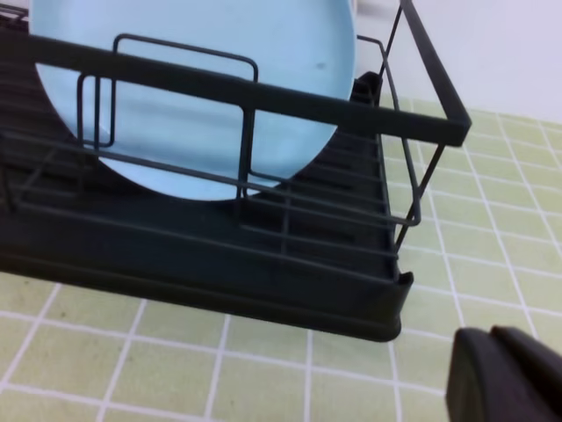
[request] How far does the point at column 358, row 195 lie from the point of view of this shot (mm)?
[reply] 407
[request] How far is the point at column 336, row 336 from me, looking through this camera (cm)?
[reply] 31.3
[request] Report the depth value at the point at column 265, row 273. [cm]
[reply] 31.2
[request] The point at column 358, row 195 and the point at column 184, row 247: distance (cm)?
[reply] 15.3
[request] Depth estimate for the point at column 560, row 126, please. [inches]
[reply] 23.7
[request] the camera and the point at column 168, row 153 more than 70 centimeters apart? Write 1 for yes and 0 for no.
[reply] 0
